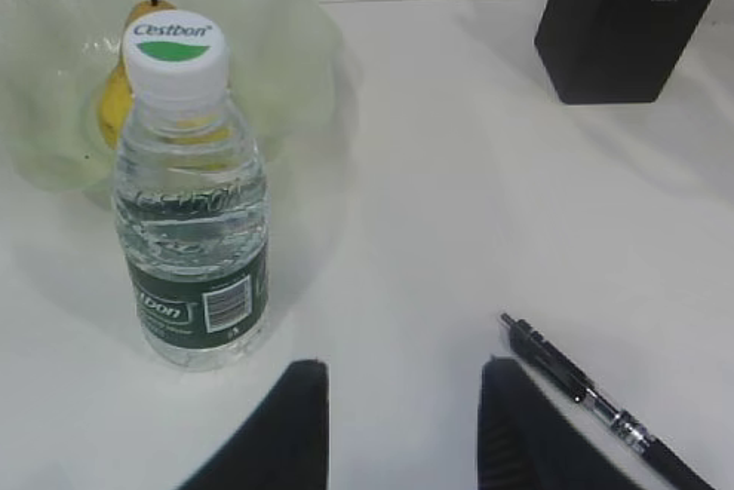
- After flipping this image so top swaps with bottom, is the bottle at [190, 192] on the right or left?
- Left
- The pen holder at [616, 30] would end up on which side, left or right, if the picture were turned through 360°?
- Right
- If the image were rotated a full 360 degrees, which side would the bottle at [190, 192] be on, left or right?
- Left
